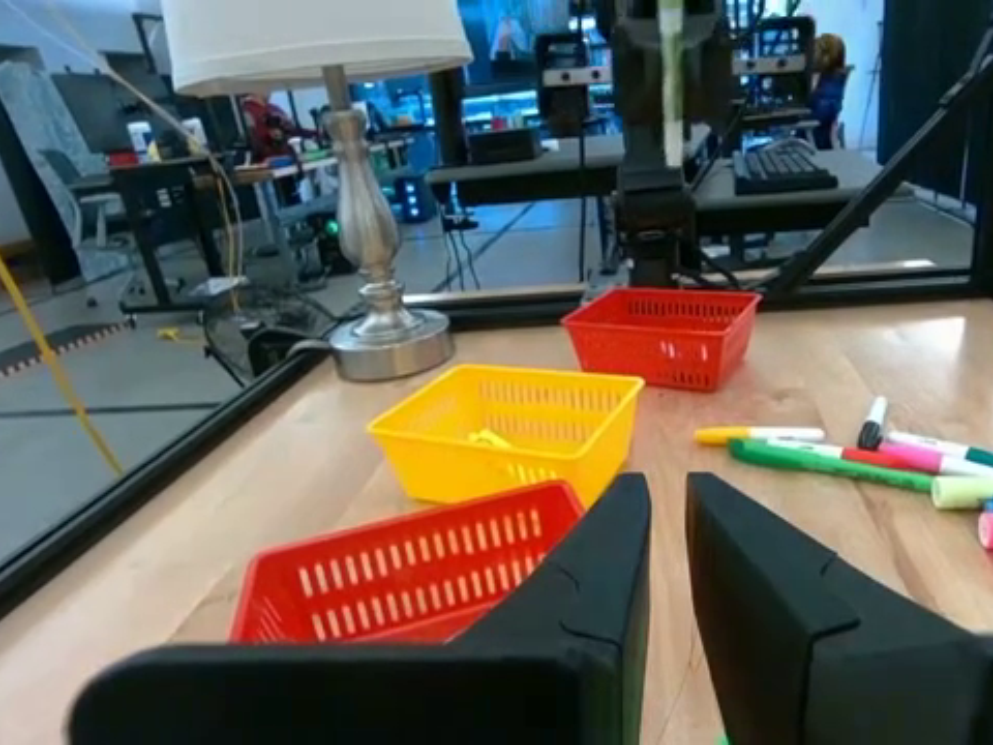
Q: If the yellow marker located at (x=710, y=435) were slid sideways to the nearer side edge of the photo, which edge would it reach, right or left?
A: right
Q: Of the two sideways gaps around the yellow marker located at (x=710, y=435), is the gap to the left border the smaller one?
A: no
